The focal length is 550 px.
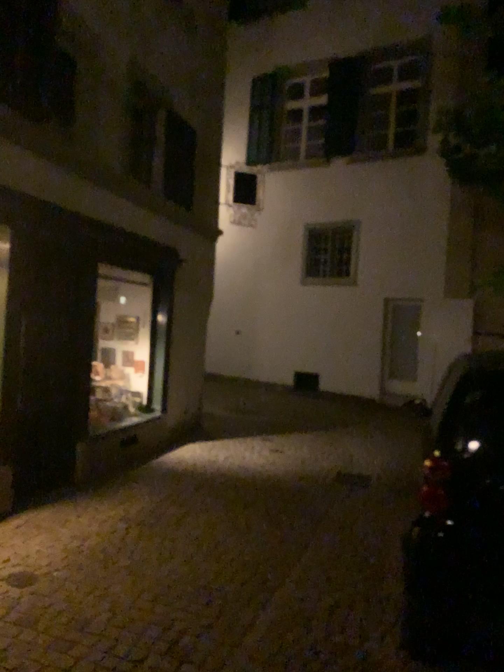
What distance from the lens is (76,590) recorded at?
125 inches

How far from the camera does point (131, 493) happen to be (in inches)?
193

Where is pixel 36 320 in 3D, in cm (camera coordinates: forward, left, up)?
(450, 175, 7)

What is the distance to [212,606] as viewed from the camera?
3.17 meters

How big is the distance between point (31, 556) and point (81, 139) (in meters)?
3.31

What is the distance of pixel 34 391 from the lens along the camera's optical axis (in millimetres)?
4512

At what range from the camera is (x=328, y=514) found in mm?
4816

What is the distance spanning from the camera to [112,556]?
12.0ft

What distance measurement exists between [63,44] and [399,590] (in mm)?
4675

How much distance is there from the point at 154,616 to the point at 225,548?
3.34 feet

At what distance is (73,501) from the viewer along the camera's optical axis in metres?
4.57

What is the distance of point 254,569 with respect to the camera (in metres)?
3.68

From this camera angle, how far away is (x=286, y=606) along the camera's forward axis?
3.24 m

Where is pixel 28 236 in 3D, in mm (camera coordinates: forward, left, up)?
(4297, 1728, 719)

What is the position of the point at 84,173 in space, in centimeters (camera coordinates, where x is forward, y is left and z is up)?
(480, 145, 135)
